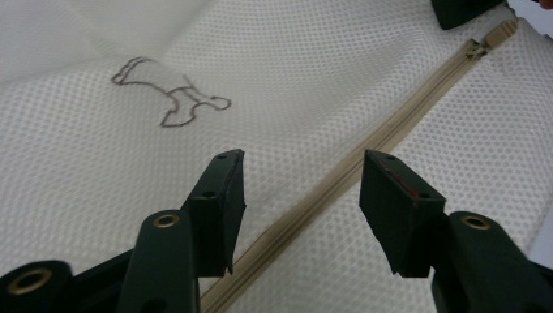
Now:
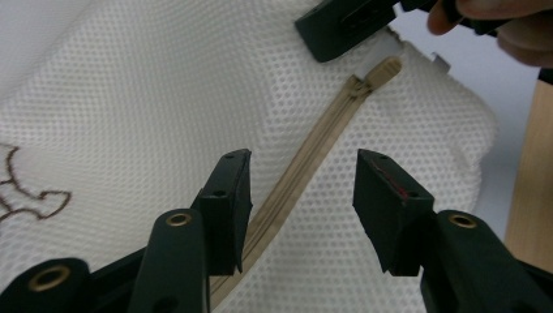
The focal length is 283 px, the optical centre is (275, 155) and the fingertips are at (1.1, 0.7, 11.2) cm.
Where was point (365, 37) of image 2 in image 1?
[487, 9]
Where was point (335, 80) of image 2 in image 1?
[456, 41]
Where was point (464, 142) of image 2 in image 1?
out of view
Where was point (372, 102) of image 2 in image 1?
[487, 60]
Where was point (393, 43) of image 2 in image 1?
[509, 13]
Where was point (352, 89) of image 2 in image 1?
[469, 50]
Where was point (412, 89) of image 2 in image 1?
[525, 50]
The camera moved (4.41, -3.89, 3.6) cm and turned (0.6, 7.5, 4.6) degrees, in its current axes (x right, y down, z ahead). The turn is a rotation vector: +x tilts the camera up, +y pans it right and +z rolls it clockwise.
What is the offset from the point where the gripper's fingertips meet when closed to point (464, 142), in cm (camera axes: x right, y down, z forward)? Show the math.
Same point in image 1: out of view, so can't triangulate
Depth by eye ≈ 15.1 cm
Right of the camera = (x - centre x) · depth / focal length = (464 - 275) · 15.1 / 283 = 10.1 cm
Down from the camera = (y - centre y) · depth / focal length = (142 - 155) · 15.1 / 283 = -0.7 cm
From the fingertips = (right, down, depth) - fingertips = (10.1, -0.7, 15.1) - (1.1, 0.7, 11.2) = (9.0, -1.4, 3.9) cm
Would the fingertips close on that exact spot? no
